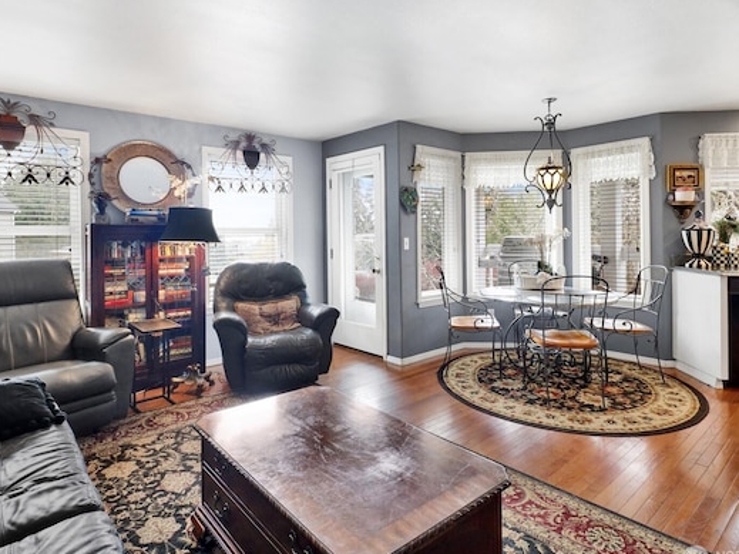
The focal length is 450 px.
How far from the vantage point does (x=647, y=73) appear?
3.32 m

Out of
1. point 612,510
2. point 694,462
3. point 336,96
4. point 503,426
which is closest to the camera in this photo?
point 612,510

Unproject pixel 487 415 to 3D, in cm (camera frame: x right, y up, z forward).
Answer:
(85, -99, 329)

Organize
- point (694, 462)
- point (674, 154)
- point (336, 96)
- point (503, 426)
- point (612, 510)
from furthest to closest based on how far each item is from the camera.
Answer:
point (674, 154), point (336, 96), point (503, 426), point (694, 462), point (612, 510)

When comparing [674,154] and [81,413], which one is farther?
[674,154]

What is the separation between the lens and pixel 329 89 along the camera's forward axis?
3.52 meters

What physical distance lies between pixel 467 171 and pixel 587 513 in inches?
148

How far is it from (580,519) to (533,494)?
246mm

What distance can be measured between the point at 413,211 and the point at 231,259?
198cm

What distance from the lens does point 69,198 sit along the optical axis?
3799 millimetres

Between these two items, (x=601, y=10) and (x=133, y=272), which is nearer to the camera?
(x=601, y=10)

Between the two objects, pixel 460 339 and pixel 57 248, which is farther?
pixel 460 339

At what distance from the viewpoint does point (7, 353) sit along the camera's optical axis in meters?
2.93

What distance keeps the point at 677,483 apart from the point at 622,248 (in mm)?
2886

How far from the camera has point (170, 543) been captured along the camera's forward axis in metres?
1.90

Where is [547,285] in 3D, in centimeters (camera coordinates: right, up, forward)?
(158, -8, 409)

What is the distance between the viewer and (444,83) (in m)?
3.44

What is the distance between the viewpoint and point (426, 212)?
4888 mm

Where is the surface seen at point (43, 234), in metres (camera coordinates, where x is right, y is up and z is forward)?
(-2.71, 0.36, 3.69)

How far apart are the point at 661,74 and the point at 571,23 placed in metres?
1.32

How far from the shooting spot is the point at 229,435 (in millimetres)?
1848

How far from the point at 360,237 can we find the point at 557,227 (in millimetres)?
2154

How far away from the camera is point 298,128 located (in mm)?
4780
